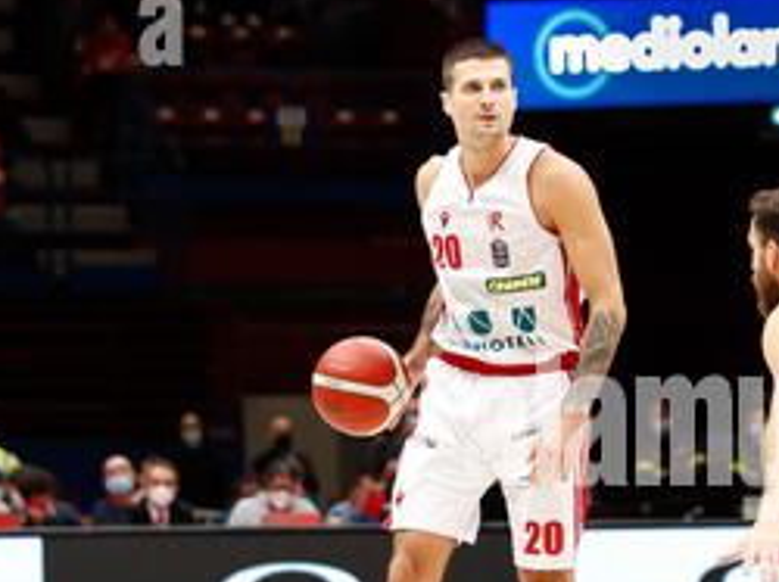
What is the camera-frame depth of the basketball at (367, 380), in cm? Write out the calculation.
Edges: (360, 336), (360, 438)
True size parallel to the image plane ~ 31.7 cm
Apparent size = 438 - 336 = 102 px
Focal length ~ 2980 px
Depth = focal length * true size / apparent size = 2980 * 31.7 / 102 = 926.1 cm
